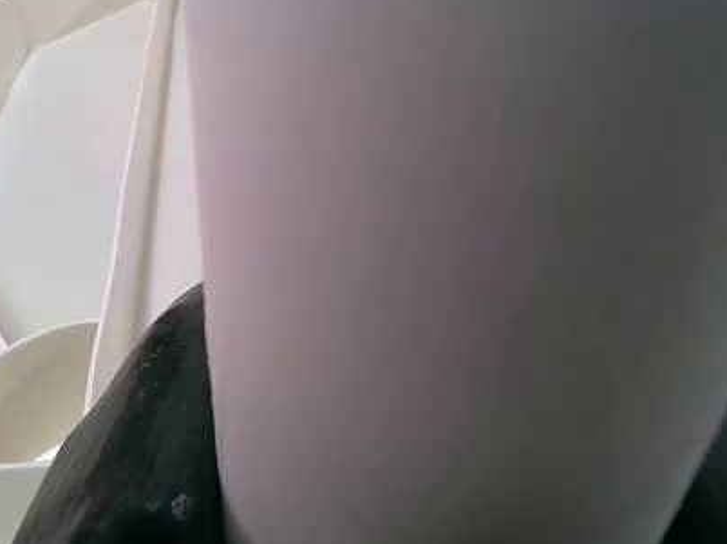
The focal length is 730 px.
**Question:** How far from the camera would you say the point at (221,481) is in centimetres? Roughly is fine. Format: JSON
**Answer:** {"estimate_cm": 6}

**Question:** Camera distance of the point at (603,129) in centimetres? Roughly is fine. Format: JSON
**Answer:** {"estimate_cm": 5}

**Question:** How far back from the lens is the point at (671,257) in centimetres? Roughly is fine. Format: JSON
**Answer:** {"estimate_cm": 5}

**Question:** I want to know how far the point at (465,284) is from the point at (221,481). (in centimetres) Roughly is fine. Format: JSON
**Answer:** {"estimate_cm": 3}

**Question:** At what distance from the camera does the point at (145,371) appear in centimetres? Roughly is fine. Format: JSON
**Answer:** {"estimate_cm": 7}

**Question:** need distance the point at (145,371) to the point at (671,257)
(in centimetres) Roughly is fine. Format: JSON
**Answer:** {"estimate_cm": 4}

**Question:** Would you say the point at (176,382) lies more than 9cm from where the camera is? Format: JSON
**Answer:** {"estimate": false}

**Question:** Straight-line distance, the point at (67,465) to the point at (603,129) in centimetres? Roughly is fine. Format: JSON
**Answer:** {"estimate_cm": 5}

